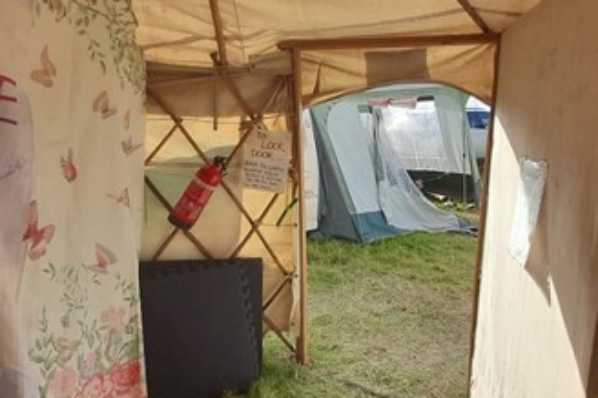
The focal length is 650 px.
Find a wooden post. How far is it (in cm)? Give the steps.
Pixel: (301, 201)
Endpoints: (298, 48), (305, 362)
Apparent size = √((305 - 298)² + (362 - 48)²) = 314 px
Actual size ≈ 157.2 cm
Distance = focal length · actual size / apparent size = 650 · 157.2 / 314 = 325.4 cm
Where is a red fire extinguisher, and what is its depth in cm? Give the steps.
Pixel: (197, 194)
Endpoints: (175, 225), (223, 157)
Apparent size = √((223 - 175)² + (225 - 157)²) = 83 px
Actual size ≈ 35.9 cm
Distance = focal length · actual size / apparent size = 650 · 35.9 / 83 = 281.1 cm
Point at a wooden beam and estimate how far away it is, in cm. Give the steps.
Pixel: (484, 218)
Endpoints: (469, 397), (498, 46)
Apparent size = √((498 - 469)² + (397 - 46)²) = 352 px
Actual size ≈ 147.9 cm
Distance = focal length · actual size / apparent size = 650 · 147.9 / 352 = 273.1 cm
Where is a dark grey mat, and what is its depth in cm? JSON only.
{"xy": [199, 329], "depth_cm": 279.5}
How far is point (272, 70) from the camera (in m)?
2.885
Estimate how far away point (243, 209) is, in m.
3.067
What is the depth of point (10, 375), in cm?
105.6
